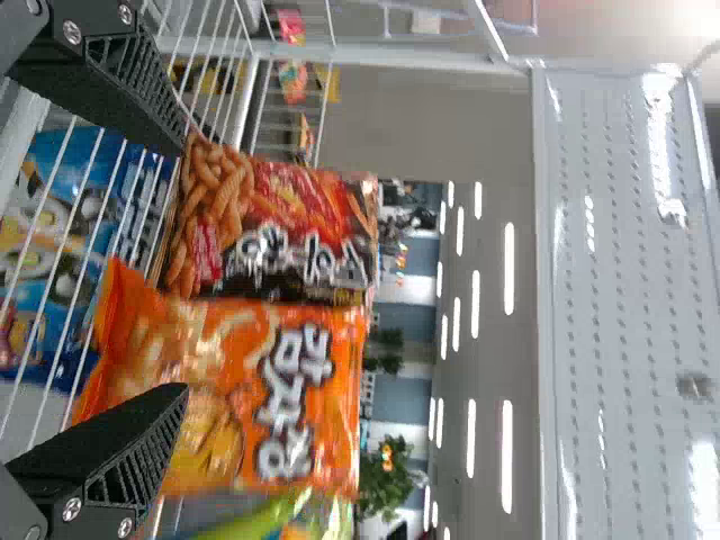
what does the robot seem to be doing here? it seems to be reaching for a bag of snacks on a wire shelf.
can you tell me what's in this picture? it's a sideways view of black gripper fingers near colorful snack bags with korean writing on a white wire rack, with ceiling lights and some plants in the background.
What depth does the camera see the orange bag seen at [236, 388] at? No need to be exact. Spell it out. Thirty-two centimetres
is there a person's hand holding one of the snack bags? no, there's no hand on any of the bags.
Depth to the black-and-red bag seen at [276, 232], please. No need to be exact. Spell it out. Thirty-nine centimetres
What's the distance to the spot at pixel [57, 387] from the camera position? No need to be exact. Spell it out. Thirty-seven centimetres
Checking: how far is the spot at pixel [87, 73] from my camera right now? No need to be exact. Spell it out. Ten centimetres
